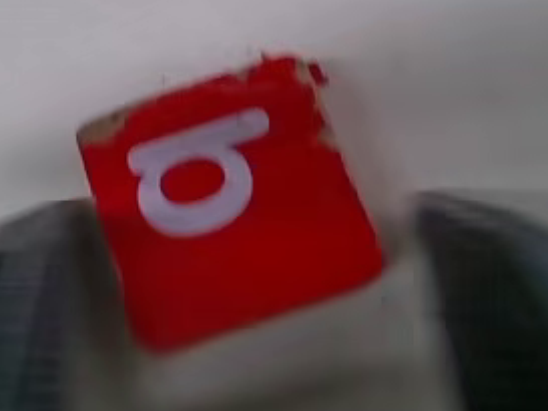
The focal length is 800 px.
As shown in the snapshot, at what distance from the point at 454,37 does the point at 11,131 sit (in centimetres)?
6.4

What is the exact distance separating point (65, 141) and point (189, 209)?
2.1cm

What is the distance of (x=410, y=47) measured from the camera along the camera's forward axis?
11.4 cm

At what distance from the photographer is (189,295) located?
0.098 metres

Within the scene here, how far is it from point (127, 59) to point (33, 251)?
0.034 m

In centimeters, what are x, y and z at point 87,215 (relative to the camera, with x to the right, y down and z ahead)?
(-2.5, 0.1, 10.3)

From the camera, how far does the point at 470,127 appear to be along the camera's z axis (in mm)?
111

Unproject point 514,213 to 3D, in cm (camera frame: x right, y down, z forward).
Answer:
(3.1, 0.1, 10.7)

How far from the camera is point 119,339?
9.8cm

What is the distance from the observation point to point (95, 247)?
10.4cm

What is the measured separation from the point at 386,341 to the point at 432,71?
39 millimetres

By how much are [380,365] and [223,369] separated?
19mm

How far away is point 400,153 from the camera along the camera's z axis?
0.109 metres

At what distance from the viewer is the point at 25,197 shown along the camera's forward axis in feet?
0.339

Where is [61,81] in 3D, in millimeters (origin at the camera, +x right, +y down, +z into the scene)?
(-30, -18, 109)

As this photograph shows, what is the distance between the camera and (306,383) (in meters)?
0.097

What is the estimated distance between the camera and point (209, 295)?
0.098 metres
